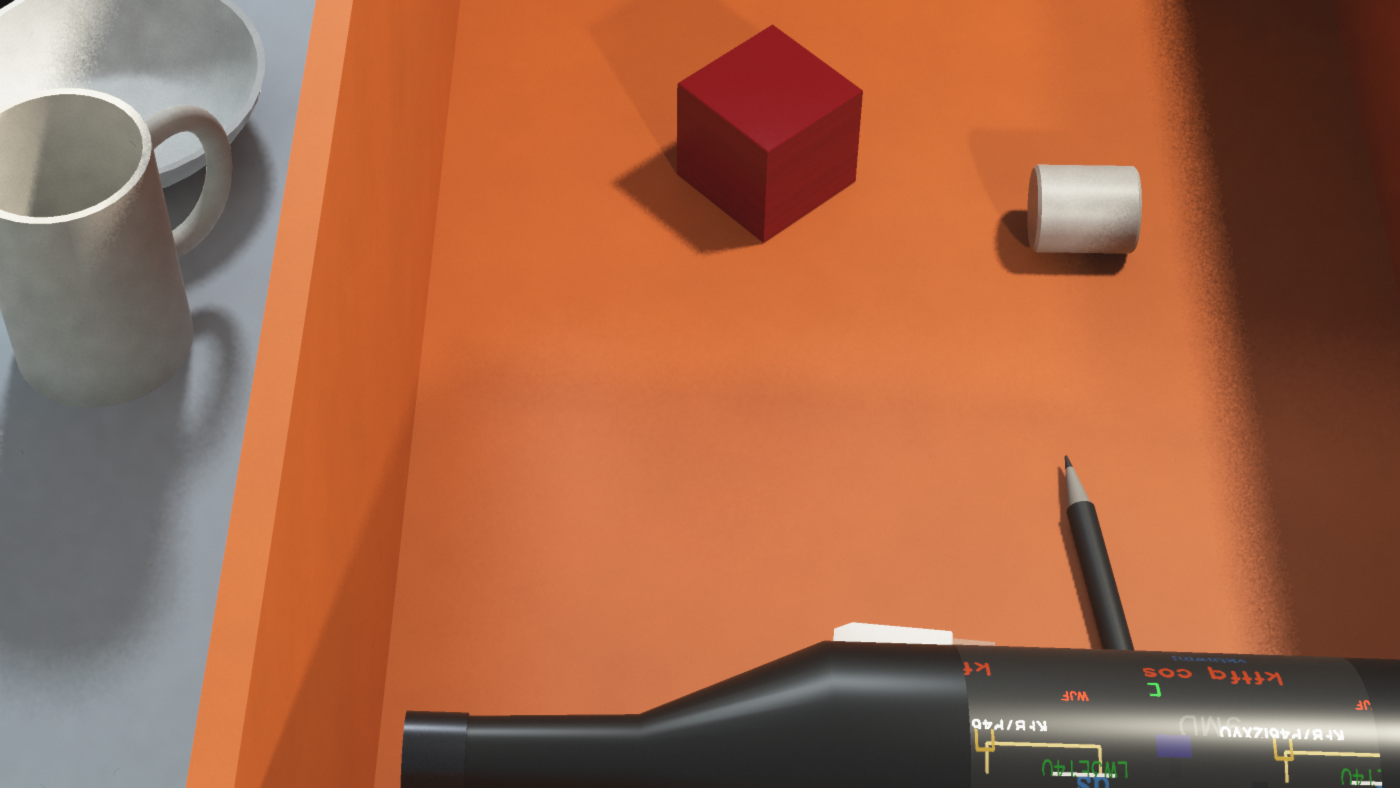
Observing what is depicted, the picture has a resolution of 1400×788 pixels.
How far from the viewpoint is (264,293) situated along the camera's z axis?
96.4 cm

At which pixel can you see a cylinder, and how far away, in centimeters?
[1084,209], 95.2 centimeters

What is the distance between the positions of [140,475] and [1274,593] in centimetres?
41.1

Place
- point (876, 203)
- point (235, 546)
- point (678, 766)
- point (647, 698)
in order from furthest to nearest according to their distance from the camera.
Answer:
point (876, 203)
point (647, 698)
point (678, 766)
point (235, 546)

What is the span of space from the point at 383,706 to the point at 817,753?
23.3cm

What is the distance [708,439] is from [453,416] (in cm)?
9.5

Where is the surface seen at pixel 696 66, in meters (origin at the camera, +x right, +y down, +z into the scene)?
(-0.001, -0.138, 1.044)

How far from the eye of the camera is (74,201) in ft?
3.056

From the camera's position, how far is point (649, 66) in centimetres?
104.3

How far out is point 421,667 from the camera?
0.851m

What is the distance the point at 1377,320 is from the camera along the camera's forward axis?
956 millimetres

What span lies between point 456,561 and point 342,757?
0.143 metres

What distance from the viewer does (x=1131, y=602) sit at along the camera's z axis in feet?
2.857

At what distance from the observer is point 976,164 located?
1.008 metres

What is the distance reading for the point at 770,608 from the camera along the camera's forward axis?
86.8 cm

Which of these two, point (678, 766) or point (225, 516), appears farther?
point (225, 516)

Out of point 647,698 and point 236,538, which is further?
point 647,698

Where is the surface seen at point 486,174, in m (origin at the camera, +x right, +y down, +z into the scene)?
(-0.086, -0.089, 1.002)

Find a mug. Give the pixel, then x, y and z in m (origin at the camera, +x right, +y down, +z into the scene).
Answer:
(102,260), at (-0.210, -0.047, 0.871)
